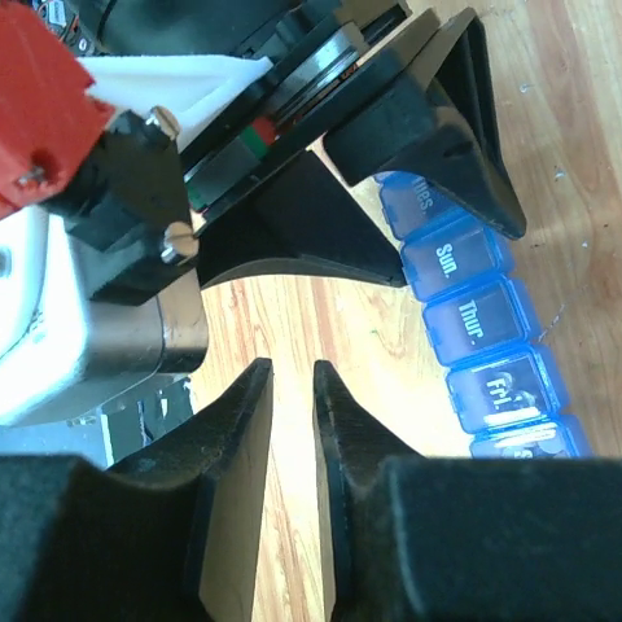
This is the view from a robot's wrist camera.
<question>Estimate how far the pill box located at <474, 323> sits to the left or right of the gripper tips. [millimetres] A rough figure will do.</question>
<answer>Right 69 mm</answer>
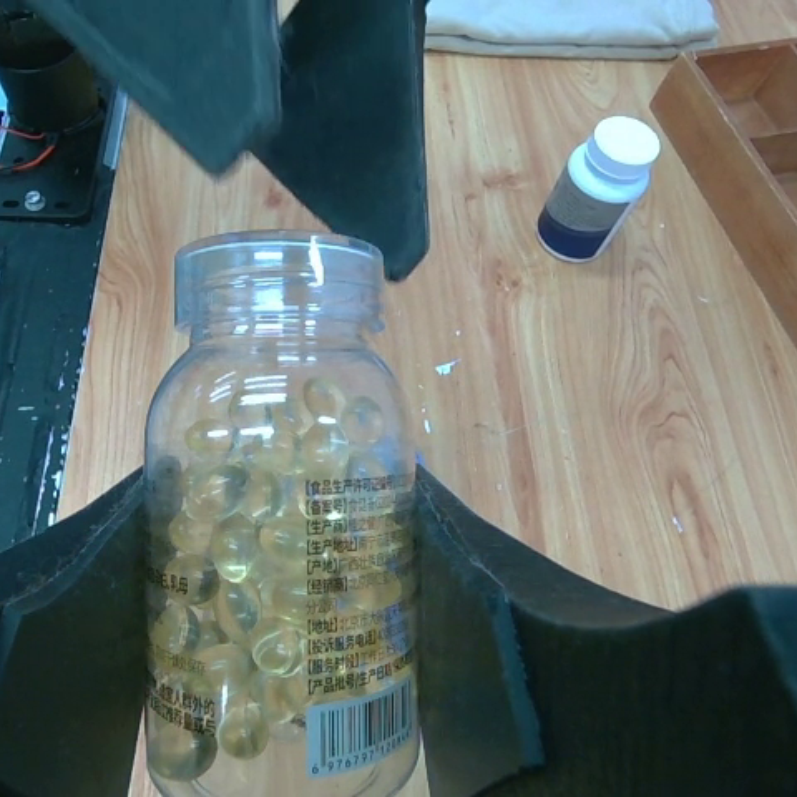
<question>Estimate how far the white cap sits to the left or right of the gripper tips. [millimetres] A rough figure will do.</question>
<answer>Right 187 mm</answer>
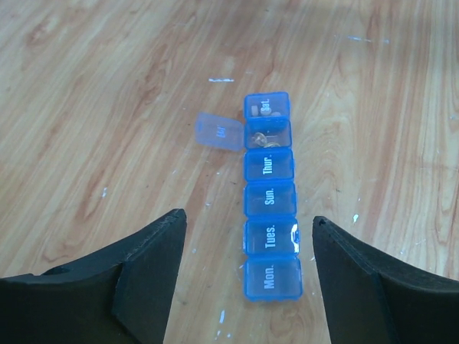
<question>Estimate how far the blue pill organizer located at <271, 233> sits to the left or right of the gripper tips. [millimetres] A rough figure will do.</question>
<answer>Right 16 mm</answer>
